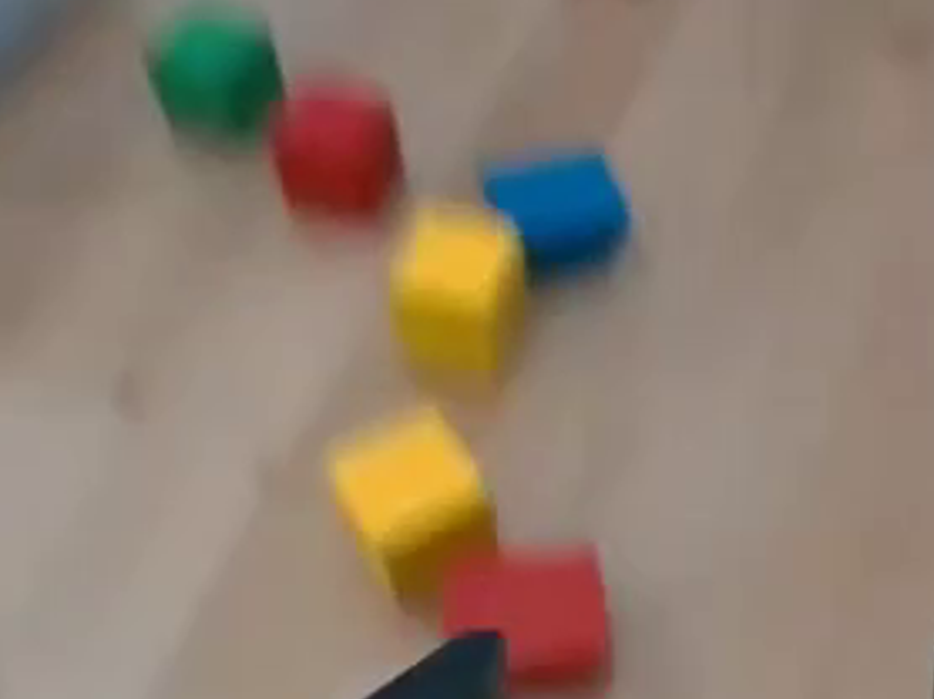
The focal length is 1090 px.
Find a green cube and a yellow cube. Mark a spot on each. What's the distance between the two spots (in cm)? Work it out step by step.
Green cube: at (213, 55), depth ≈ 34.3 cm
Yellow cube: at (408, 478), depth ≈ 26.1 cm
Gap across the image ≈ 15.6 cm
Depth gap = 34.3 − 26.1 = 8.2 cm
Straight-line distance = √(gap across the image² + depth gap²) = √(15.6² + 8.2²) = 17.6 cm
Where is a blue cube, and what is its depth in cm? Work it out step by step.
Position in the image: (556, 193)
Edges: (512, 223), (623, 198)
Size in pixels = √((623 − 512)² + (223 − 198)²) = 114 px
Real size ≈ 3.4 cm
Depth = focal length × real size ÷ size in pixels = 1090 × 3.4 ÷ 114 = 32.5 cm
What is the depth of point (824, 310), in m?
0.332
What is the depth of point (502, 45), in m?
0.396
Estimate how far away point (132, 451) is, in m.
0.298
